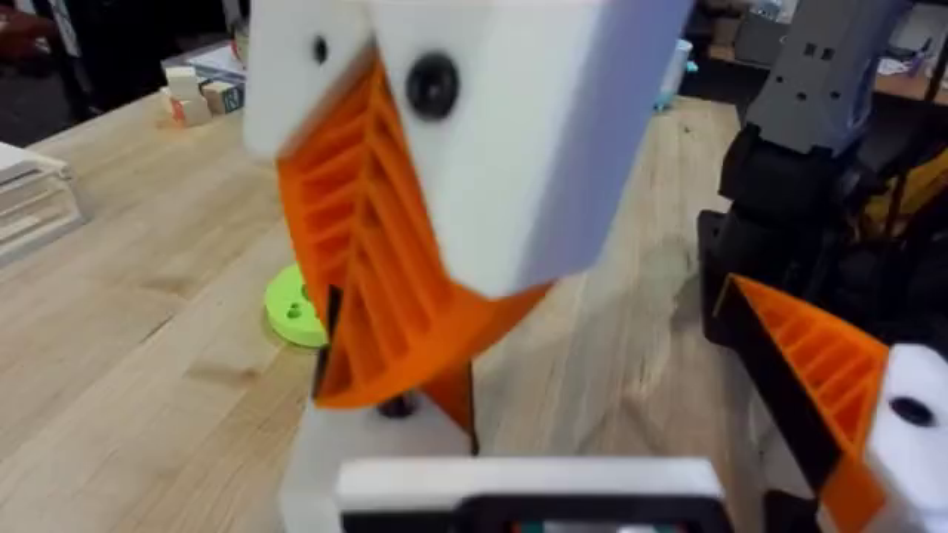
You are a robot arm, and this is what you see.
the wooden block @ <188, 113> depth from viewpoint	24.9 inches
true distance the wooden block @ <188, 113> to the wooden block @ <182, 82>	1.4 inches
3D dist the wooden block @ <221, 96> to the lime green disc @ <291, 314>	16.3 inches
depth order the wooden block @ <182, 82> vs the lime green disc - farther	the wooden block
